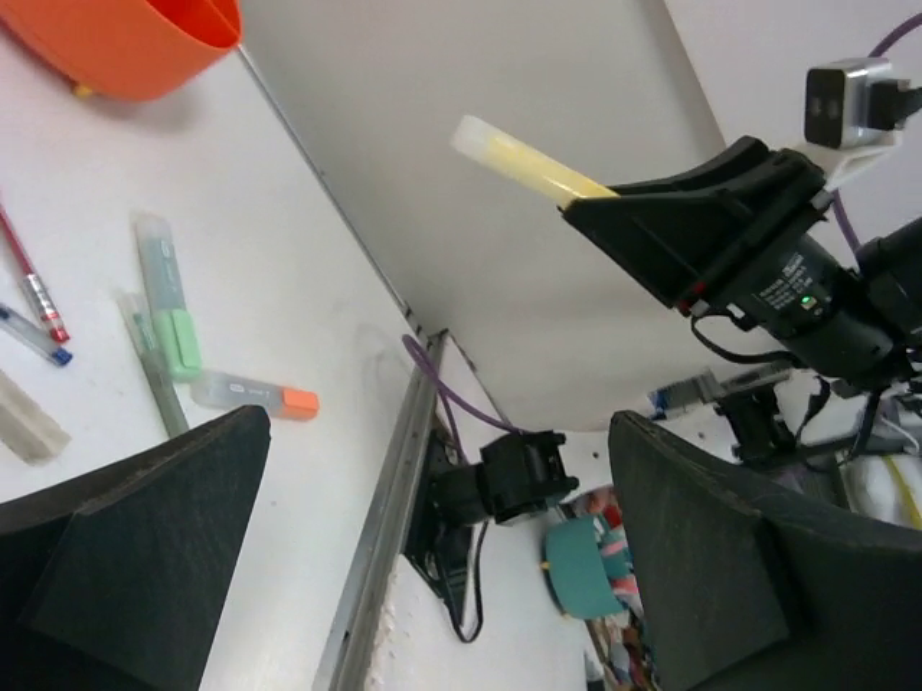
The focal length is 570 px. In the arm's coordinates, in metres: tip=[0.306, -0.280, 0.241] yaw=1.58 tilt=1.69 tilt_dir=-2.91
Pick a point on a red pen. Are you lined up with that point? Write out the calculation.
Red pen: pixel (33, 287)
Spot straight below the gripper: left of the image
Offset right in the image ~ -0.072 m (as if seen from straight overhead; perspective puts the point's pixel right of the landing spot)
Offset up in the image ~ 0.144 m
Image right, in the arm's axes = (cos(yaw), sin(yaw)) = (cos(1.58), sin(1.58)) = (-0.009, 1.000)
Image up, in the arm's axes = (-sin(yaw), cos(yaw)) = (-1.000, -0.009)
Move = offset right * image right + offset up * image up = -0.072 * (-0.009, 1.000) + 0.144 * (-1.000, -0.009) = (-0.143, -0.073) m
Goal = tip + move = (0.306, -0.280) + (-0.143, -0.073) = (0.163, -0.353) m
Distance to move = sqrt((-0.143)**2 + (-0.073)**2) = 0.161 m
Lined up (within 0.02 m)? 0.161 >= 0.02, so no
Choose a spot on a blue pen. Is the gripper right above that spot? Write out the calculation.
Blue pen: pixel (36, 339)
Spot straight below the gripper: left of the image
Offset right in the image ~ -0.053 m (as if seen from straight overhead; perspective puts the point's pixel right of the landing spot)
Offset up in the image ~ 0.122 m
Image right, in the arm's axes = (cos(yaw), sin(yaw)) = (cos(1.58), sin(1.58)) = (-0.009, 1.000)
Image up, in the arm's axes = (-sin(yaw), cos(yaw)) = (-1.000, -0.009)
Move = offset right * image right + offset up * image up = -0.053 * (-0.009, 1.000) + 0.122 * (-1.000, -0.009) = (-0.122, -0.054) m
Goal = tip + move = (0.306, -0.280) + (-0.122, -0.054) = (0.184, -0.334) m
Distance to move = sqrt((-0.122)**2 + (-0.054)**2) = 0.133 m
Lined up (within 0.02 m)? 0.133 >= 0.02, so no
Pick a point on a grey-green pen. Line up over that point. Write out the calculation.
Grey-green pen: pixel (133, 305)
Spot straight below the gripper: left of the image
Offset right in the image ~ -0.029 m (as if seen from straight overhead; perspective puts the point's pixel right of the landing spot)
Offset up in the image ~ 0.188 m
Image right, in the arm's axes = (cos(yaw), sin(yaw)) = (cos(1.58), sin(1.58)) = (-0.009, 1.000)
Image up, in the arm's axes = (-sin(yaw), cos(yaw)) = (-1.000, -0.009)
Move = offset right * image right + offset up * image up = -0.029 * (-0.009, 1.000) + 0.188 * (-1.000, -0.009) = (-0.188, -0.031) m
Goal = tip + move = (0.306, -0.280) + (-0.188, -0.031) = (0.118, -0.311) m
Distance to move = sqrt((-0.188)**2 + (-0.031)**2) = 0.191 m
Lined up before moving (within 0.02 m)? 0.191 >= 0.02, so no
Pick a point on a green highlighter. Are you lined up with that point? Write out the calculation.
Green highlighter: pixel (175, 330)
Spot straight below the gripper: left of the image
Offset right in the image ~ -0.003 m
Offset up in the image ~ 0.184 m
Image right, in the arm's axes = (cos(yaw), sin(yaw)) = (cos(1.58), sin(1.58)) = (-0.009, 1.000)
Image up, in the arm's axes = (-sin(yaw), cos(yaw)) = (-1.000, -0.009)
Move = offset right * image right + offset up * image up = -0.003 * (-0.009, 1.000) + 0.184 * (-1.000, -0.009) = (-0.184, -0.005) m
Goal = tip + move = (0.306, -0.280) + (-0.184, -0.005) = (0.122, -0.285) m
Distance to move = sqrt((-0.184)**2 + (-0.005)**2) = 0.184 m
Lined up (within 0.02 m)? 0.184 >= 0.02, so no
